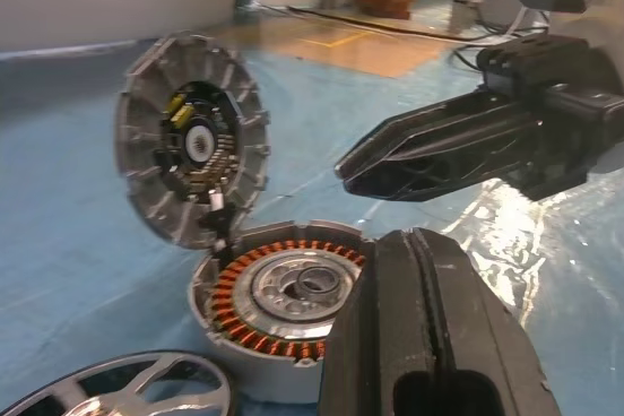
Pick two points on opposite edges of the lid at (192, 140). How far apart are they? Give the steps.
Actual size ≈ 8.8 cm
Endpoints: (192, 34), (192, 248)
Apparent size = 248 - 34 = 214 px
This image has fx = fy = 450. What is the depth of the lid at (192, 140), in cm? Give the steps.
Distance from the camera = focal length × actual size / apparent size = 450 × 8.8 / 214 = 18.5 cm
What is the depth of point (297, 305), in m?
0.18
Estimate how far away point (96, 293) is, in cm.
21.7
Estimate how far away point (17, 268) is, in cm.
22.6
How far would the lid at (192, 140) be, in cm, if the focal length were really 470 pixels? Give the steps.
Distance from the camera = focal length × actual size / apparent size = 470 × 8.8 / 214 = 19.3 cm
